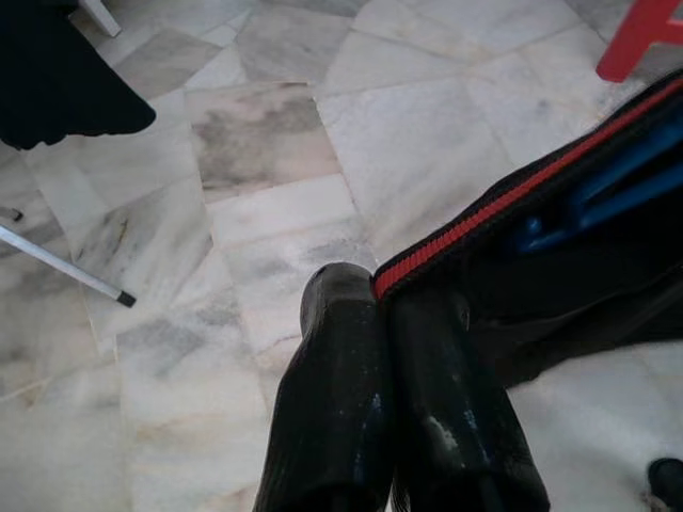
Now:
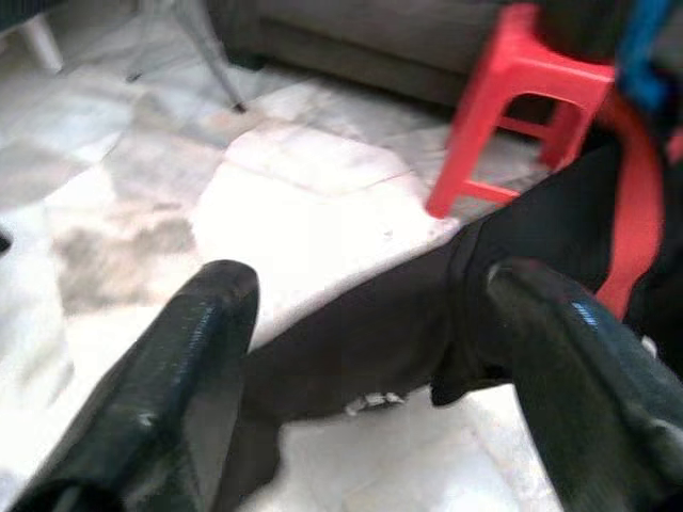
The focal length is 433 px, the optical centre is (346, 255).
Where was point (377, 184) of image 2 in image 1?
[533, 43]
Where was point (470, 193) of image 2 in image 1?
[672, 41]
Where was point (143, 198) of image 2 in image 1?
[270, 78]
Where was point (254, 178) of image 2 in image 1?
[383, 48]
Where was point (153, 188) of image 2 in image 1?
[279, 66]
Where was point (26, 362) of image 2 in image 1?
[175, 233]
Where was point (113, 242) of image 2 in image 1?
[243, 124]
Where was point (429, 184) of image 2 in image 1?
[605, 37]
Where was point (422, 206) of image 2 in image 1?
[592, 67]
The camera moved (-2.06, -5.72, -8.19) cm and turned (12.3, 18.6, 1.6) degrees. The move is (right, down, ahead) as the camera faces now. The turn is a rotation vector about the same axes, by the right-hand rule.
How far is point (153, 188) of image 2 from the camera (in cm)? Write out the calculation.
Match in image 1: (279, 66)
Lens distortion: small
Corrected for the turn = (279, 66) rotated by (-12.3, -18.6, -1.6) degrees = (128, 159)
Parallax in y = 159 - 188 = -29 px
Pixels from centre = 159 - 255 = -96 px
Depth = (focal length × move down - pixels from centre × move ahead) / parallax = (433 × (-5.72) - (-96) × (-8.19)) / (-29) = (-2476.76 - 786.24) / (-29) = -3263 / (-29) = 112.5 cm
